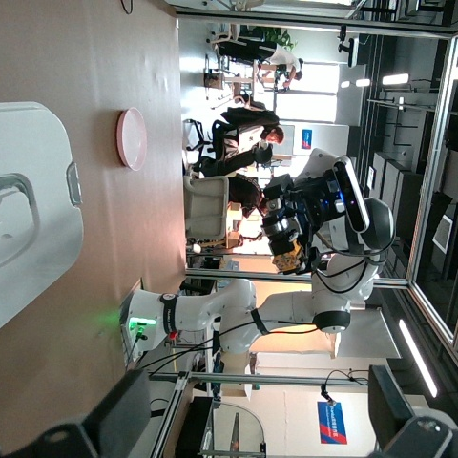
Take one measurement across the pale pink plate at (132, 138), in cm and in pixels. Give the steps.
Physical span: about 17.3 cm
Edge pixels: (131, 108), (131, 168)
Span in pixels = 168 - 108 = 60 px
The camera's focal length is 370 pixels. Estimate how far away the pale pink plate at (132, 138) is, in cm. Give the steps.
Depth = focal length * physical span / span in pixels = 370 * 17.3 / 60 = 106.7 cm
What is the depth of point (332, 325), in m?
0.964
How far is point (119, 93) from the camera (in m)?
1.014
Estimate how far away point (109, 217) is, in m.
0.988
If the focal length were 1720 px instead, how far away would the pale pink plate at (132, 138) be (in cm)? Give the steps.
Depth = focal length * physical span / span in pixels = 1720 * 17.3 / 60 = 495.9 cm
